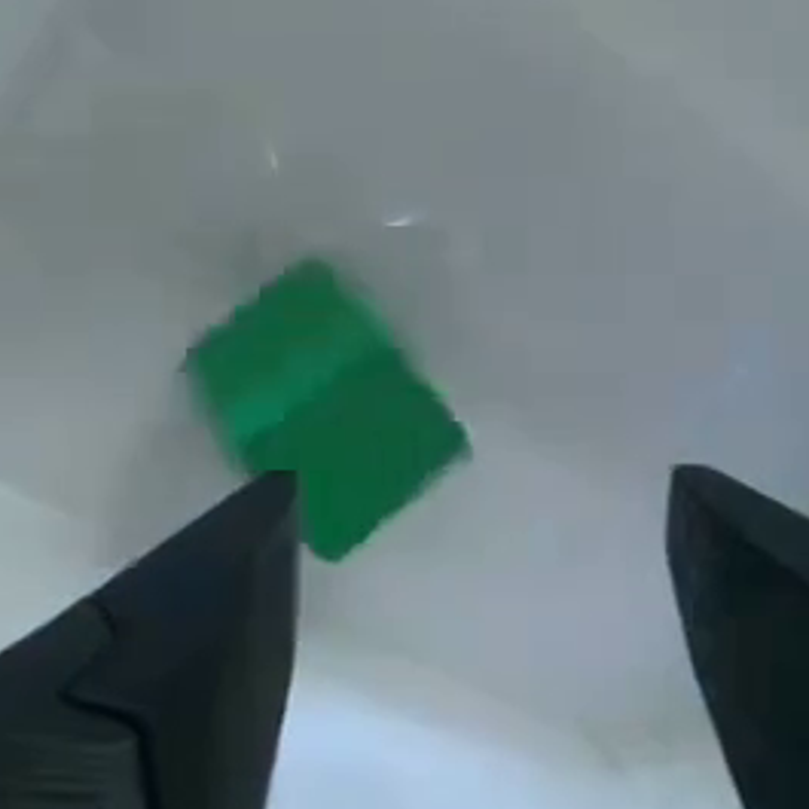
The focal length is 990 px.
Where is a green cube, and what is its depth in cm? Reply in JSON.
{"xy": [325, 407], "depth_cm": 15.8}
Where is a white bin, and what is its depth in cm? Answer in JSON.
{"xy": [413, 32], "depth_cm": 17.6}
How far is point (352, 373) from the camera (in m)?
0.159
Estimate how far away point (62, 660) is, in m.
0.065
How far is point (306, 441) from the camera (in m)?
0.158
